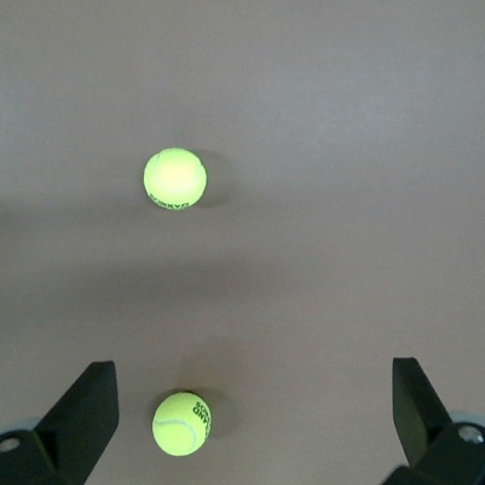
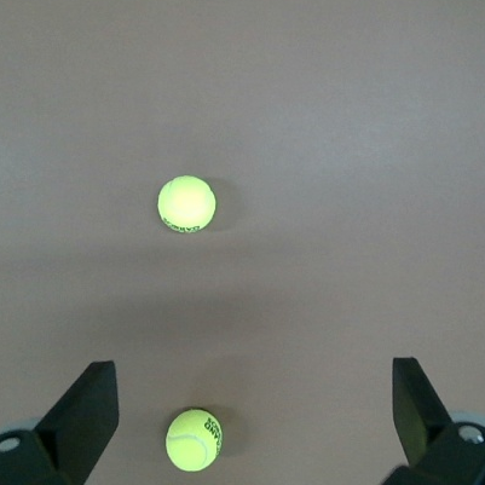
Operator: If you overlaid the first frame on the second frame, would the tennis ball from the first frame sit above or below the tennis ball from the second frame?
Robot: below
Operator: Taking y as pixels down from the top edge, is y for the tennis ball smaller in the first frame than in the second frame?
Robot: no
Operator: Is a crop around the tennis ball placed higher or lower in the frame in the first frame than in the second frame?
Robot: lower
